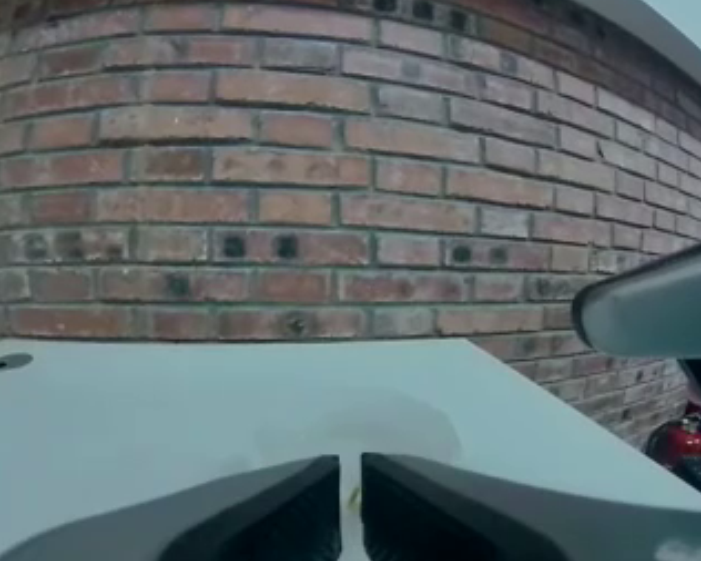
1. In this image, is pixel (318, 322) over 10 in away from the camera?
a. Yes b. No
a
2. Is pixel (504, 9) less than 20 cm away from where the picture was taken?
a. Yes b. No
b
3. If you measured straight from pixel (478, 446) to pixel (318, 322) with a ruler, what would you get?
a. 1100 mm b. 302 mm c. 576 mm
b
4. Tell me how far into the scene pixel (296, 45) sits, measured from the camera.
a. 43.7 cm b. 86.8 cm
a
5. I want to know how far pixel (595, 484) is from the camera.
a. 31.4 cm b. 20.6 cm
b
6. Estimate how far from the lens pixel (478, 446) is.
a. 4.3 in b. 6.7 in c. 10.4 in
c
